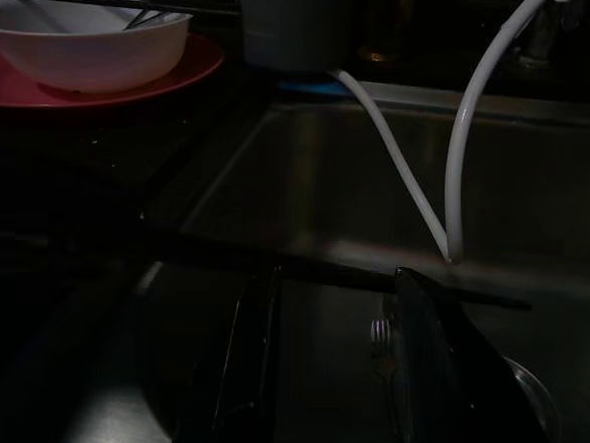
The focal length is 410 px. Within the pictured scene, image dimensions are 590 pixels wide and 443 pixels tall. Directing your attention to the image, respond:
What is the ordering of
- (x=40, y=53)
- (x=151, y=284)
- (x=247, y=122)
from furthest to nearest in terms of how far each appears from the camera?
1. (x=247, y=122)
2. (x=40, y=53)
3. (x=151, y=284)

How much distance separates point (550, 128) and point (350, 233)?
0.23 m

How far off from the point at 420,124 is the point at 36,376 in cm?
37.4

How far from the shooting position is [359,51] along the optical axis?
42.9 centimetres

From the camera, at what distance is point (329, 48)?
15.15 inches

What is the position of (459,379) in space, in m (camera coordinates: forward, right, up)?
(0.070, 0.028, -0.027)

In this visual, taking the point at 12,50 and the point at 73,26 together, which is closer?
the point at 12,50

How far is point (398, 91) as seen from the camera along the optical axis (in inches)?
16.22

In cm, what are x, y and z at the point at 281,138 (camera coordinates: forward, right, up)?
(39.4, -1.3, 8.1)

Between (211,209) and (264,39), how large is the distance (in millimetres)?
183

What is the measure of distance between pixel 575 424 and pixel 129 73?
1.571 ft

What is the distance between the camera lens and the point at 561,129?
39.3 centimetres

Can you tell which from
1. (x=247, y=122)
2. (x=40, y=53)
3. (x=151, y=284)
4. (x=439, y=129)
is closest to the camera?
(x=151, y=284)

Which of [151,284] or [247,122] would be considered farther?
[247,122]

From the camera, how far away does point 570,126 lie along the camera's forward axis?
392 mm

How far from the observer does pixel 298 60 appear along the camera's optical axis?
382 millimetres

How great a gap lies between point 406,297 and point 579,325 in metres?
0.45

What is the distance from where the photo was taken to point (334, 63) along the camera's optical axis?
398 millimetres

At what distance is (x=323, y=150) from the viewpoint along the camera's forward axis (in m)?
0.42

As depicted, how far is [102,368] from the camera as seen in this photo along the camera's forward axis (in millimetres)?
172

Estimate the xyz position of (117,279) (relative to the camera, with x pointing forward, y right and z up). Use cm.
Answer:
(20.4, -8.8, -2.9)

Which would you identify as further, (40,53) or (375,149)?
(375,149)

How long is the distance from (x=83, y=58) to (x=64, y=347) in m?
0.20
